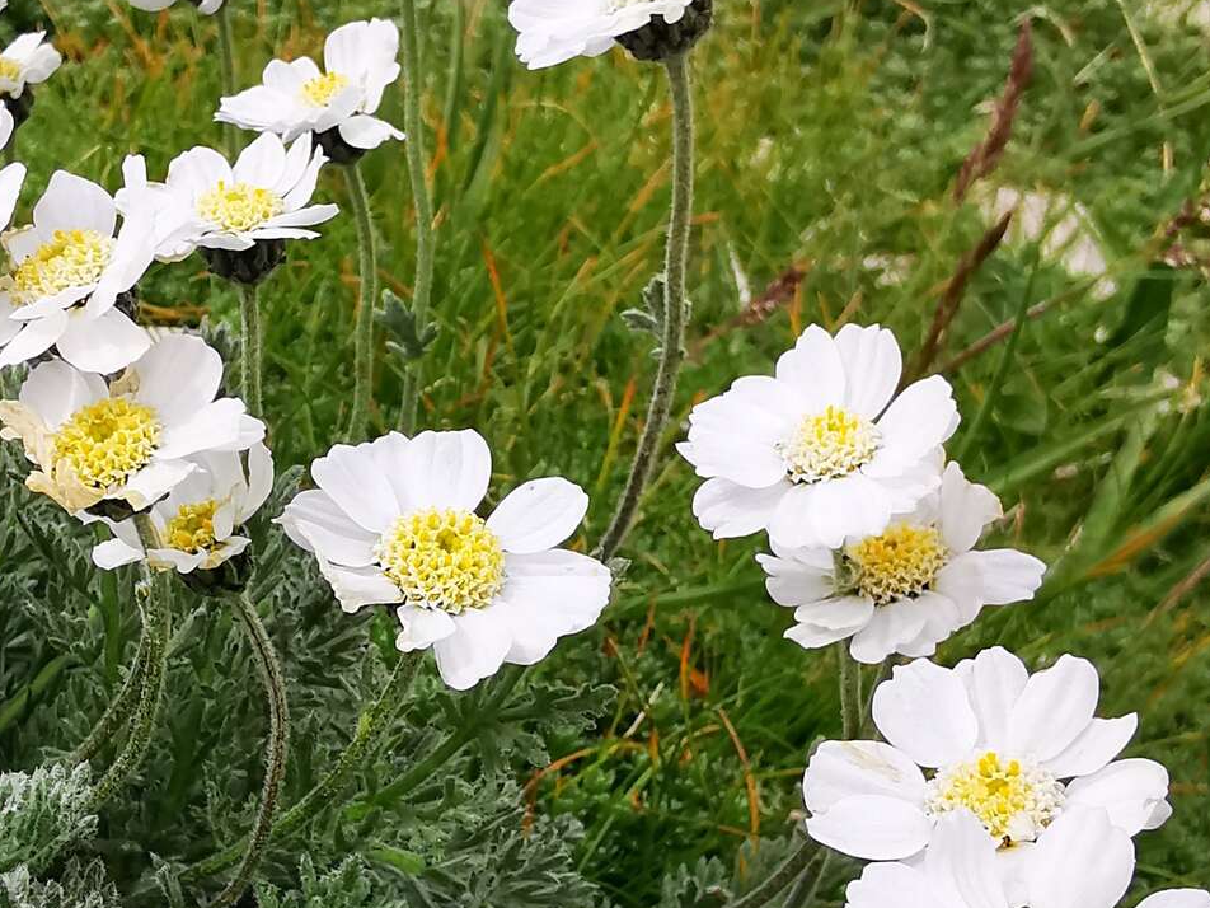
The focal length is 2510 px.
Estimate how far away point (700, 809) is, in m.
0.33
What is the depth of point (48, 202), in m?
0.21
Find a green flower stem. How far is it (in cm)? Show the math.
Pixel: (671, 310)
Edges: (614, 556), (686, 56)
Apparent size = √((686 - 614)² + (556 - 56)²) = 505 px
Actual size ≈ 4.5 cm
Distance from the camera = focal length · actual size / apparent size = 2510 · 4.5 / 505 = 22.4 cm
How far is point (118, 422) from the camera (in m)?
0.20
